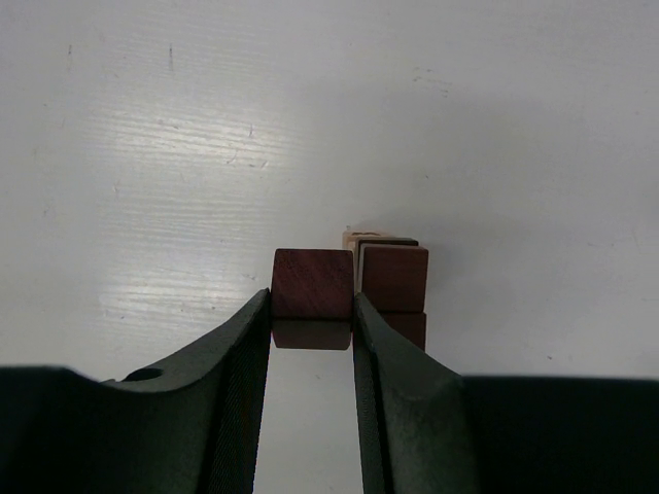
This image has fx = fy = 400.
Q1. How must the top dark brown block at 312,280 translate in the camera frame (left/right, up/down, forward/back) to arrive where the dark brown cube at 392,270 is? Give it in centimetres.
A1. 3.5 cm to the right; 0.2 cm up; 3.6 cm forward

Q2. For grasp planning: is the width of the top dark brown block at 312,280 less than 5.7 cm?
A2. yes

